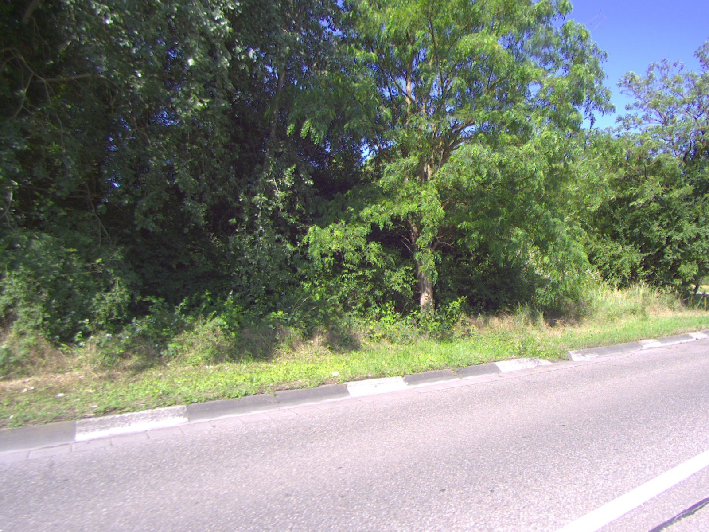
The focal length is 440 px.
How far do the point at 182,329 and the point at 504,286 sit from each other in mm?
11190

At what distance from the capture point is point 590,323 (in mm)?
12393

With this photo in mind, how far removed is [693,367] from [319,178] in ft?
43.9

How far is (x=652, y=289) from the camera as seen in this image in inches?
811

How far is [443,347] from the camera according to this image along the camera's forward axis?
8.29 meters

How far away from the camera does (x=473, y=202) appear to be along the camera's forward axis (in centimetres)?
1227

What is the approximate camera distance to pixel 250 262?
10.1m

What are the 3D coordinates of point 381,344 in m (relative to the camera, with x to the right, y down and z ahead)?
(0.55, 1.56, 9.00)

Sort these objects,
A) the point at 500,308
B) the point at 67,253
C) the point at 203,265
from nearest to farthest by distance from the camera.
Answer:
the point at 67,253, the point at 203,265, the point at 500,308

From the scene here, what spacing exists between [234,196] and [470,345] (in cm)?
762

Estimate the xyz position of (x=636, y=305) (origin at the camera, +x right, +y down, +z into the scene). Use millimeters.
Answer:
(11072, 1483, 16740)

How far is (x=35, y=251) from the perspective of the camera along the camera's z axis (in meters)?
7.48

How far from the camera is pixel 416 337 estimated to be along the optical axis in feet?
33.6

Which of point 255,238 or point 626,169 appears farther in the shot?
point 626,169

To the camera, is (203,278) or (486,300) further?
(486,300)

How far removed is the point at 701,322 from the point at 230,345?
13825 mm

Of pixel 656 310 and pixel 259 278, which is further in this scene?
pixel 656 310

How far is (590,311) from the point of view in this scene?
1355 centimetres

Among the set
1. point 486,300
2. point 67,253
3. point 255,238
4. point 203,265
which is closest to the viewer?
point 67,253

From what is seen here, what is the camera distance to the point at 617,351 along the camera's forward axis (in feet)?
29.6

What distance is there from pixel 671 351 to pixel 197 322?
32.0 feet

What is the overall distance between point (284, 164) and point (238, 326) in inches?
190

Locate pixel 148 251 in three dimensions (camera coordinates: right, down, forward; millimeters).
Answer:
(-5388, -359, 11595)
